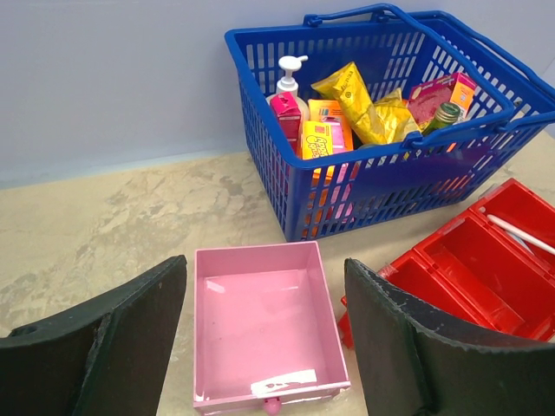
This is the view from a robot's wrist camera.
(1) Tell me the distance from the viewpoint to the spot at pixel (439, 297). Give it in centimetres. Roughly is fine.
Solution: 40 centimetres.
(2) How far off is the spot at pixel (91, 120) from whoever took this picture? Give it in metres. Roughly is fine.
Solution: 0.52 metres.
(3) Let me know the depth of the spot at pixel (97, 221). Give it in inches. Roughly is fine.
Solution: 20 inches.
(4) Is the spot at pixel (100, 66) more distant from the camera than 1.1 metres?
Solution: No.
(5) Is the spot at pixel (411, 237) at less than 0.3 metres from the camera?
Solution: No.
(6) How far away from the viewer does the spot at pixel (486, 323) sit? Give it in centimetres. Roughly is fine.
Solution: 37 centimetres.
